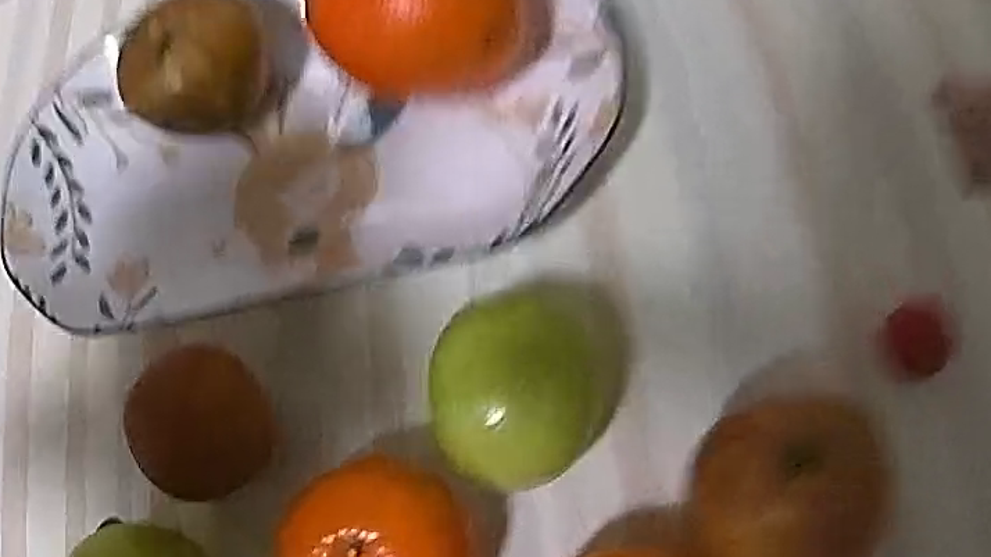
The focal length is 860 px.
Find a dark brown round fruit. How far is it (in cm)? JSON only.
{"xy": [200, 420], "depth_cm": 27.8}
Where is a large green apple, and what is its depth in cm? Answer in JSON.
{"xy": [526, 392], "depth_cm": 24.5}
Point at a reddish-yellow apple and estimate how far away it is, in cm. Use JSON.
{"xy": [794, 493], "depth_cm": 20.3}
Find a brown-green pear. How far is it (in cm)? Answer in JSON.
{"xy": [193, 59], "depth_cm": 30.7}
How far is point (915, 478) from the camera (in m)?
0.241
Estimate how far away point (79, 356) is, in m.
0.357
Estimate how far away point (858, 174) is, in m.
0.275
